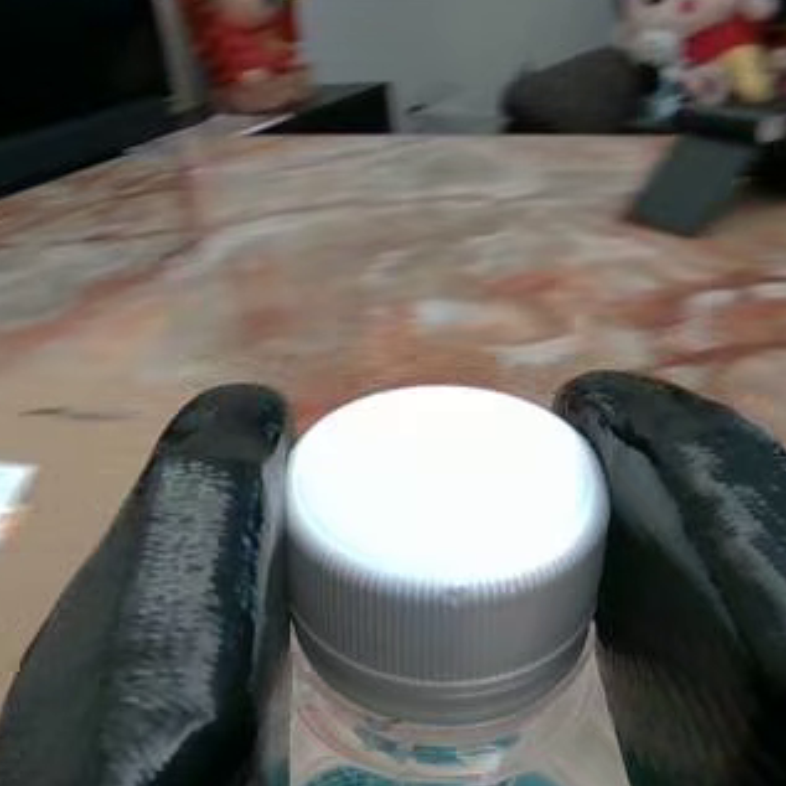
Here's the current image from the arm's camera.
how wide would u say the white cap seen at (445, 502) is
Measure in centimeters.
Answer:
2.4 cm.
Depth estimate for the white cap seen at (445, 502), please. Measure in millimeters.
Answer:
80 mm.
